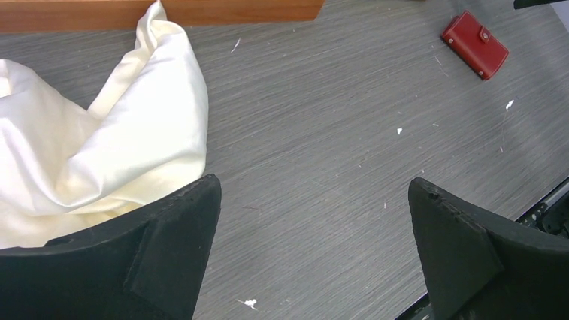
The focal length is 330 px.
Q1. How far into the scene is the red card holder, counting from the camera in centimeters?
A1. Around 51.9 cm

Q2. How long is the red card holder from one end to the other in centimeters?
A2. Around 10.8 cm

